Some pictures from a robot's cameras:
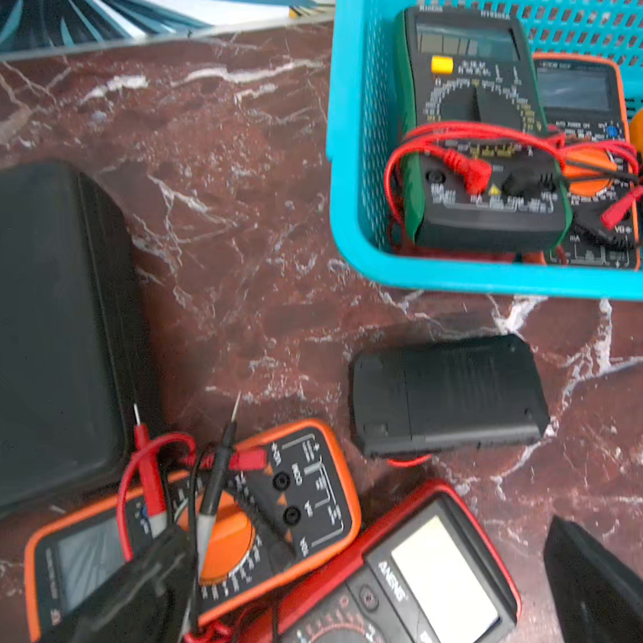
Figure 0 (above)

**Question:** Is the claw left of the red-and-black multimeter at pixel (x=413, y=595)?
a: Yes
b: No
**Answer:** a: Yes

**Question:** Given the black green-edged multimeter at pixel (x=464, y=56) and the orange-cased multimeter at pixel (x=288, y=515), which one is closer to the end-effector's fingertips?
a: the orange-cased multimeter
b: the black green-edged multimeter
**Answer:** a: the orange-cased multimeter

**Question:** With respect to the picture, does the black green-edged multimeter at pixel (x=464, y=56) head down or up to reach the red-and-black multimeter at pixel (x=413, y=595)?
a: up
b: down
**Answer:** b: down

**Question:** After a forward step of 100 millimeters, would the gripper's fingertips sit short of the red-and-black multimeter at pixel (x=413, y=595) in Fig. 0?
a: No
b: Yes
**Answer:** a: No

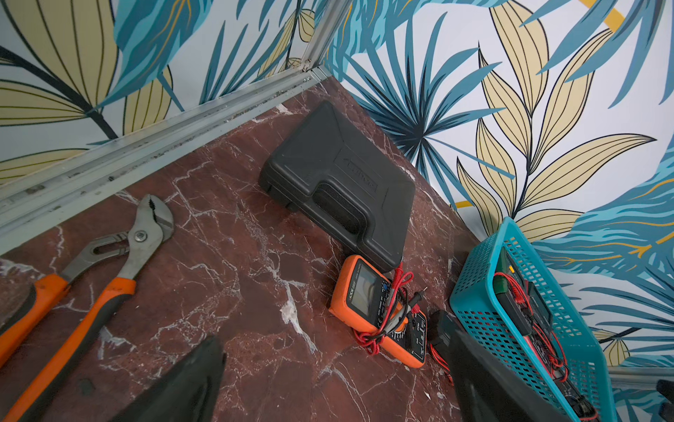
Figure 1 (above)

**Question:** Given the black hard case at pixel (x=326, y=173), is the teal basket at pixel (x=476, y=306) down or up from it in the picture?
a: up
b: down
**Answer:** b: down

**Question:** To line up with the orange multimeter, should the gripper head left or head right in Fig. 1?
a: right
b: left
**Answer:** a: right

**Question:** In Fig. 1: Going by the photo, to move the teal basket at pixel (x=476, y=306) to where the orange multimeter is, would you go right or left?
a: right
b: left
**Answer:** b: left

